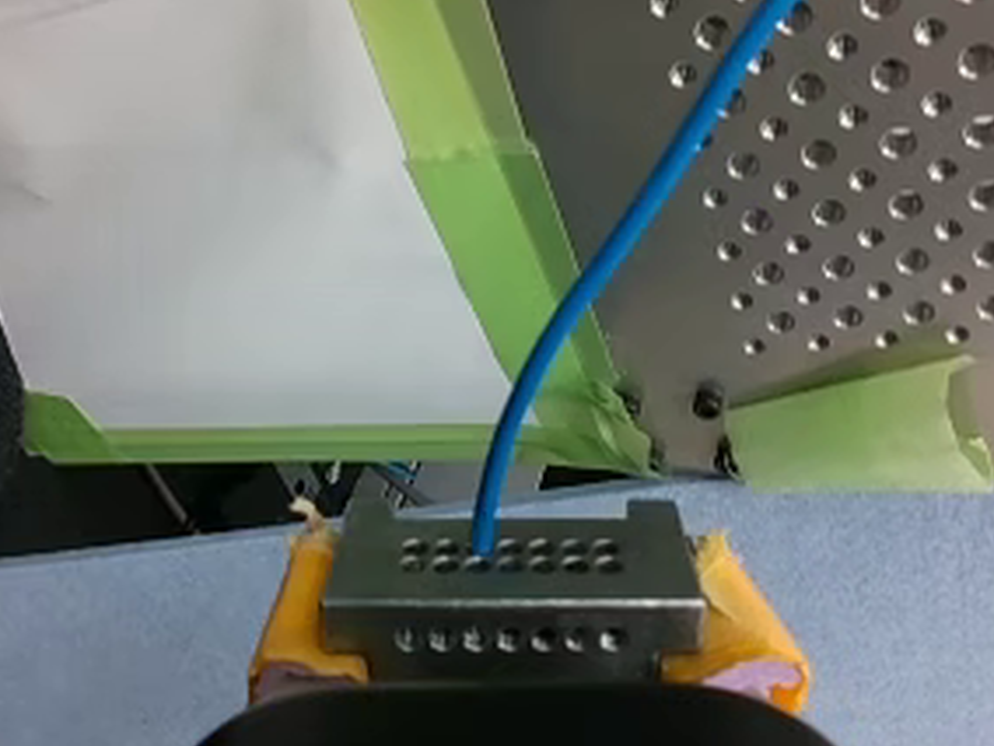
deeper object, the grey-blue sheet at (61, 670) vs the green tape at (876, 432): grey-blue sheet
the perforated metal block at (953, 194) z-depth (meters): 0.282
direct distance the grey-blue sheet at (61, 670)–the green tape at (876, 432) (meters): 0.427
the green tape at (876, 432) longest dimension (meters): 0.078
